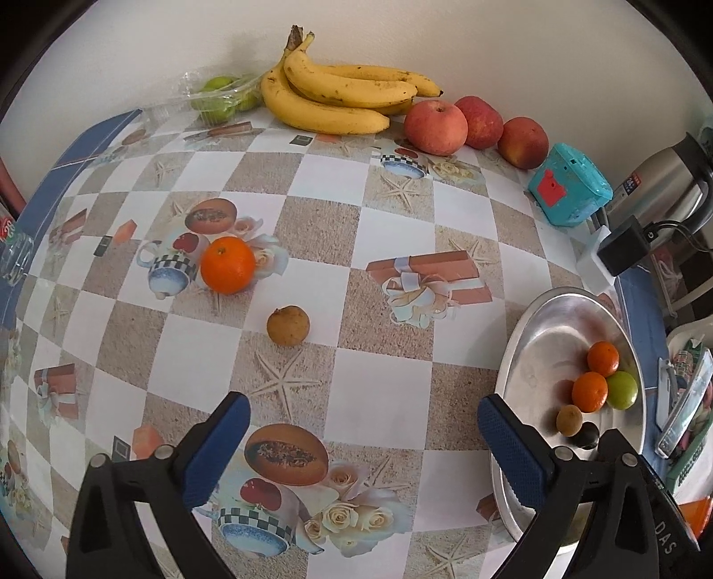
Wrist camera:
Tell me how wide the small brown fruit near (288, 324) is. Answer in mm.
27 mm
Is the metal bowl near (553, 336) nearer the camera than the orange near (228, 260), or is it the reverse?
Closer: the orange
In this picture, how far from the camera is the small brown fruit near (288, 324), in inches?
Roughly 6.2 in from the viewpoint.
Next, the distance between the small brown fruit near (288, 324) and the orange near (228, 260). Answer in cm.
That's roughly 5.8 cm.
